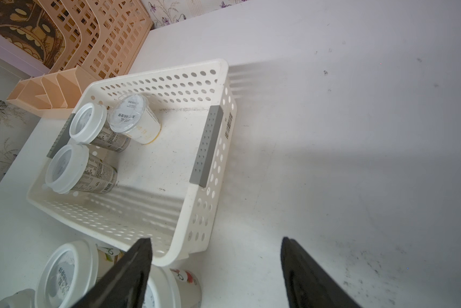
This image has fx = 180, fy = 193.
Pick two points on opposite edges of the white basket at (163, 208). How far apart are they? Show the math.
Physical size ≈ 21.8 cm
Edge pixels: (107, 242), (186, 65)
Apparent size = √((186 - 107)² + (242 - 65)²) = 194 px
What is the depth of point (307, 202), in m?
0.195
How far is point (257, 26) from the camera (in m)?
0.352
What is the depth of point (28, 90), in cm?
49.0
